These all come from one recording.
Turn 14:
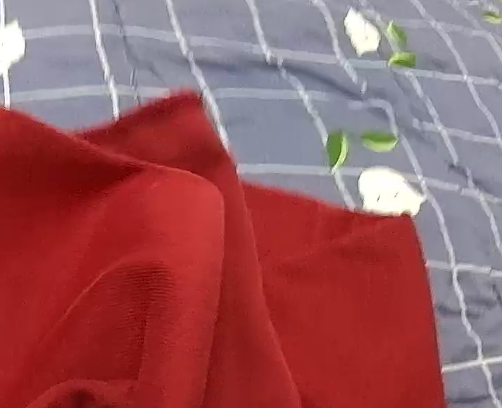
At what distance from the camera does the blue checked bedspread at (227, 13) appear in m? 0.405
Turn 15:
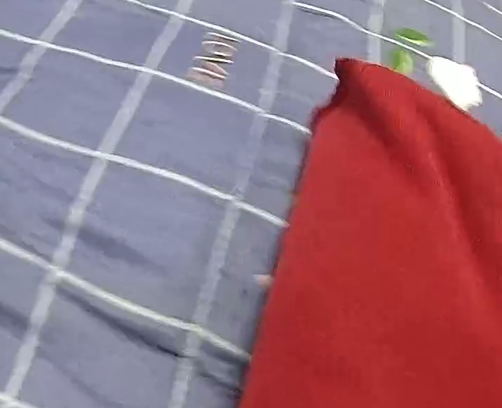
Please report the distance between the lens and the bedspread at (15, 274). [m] 0.214
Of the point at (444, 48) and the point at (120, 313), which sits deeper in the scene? point at (444, 48)
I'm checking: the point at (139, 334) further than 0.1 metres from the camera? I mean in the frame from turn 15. yes
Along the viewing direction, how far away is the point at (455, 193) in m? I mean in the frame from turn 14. 0.368
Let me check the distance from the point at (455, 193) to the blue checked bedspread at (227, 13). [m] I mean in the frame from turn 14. 0.221
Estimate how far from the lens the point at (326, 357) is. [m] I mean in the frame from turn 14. 0.243
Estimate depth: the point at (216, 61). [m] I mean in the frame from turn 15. 0.314
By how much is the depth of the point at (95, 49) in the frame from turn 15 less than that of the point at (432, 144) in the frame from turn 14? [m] 0.092
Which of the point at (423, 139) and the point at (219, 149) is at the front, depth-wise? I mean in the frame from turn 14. point at (219, 149)
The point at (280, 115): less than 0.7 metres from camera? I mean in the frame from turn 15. yes
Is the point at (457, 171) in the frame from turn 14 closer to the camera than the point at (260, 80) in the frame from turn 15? no
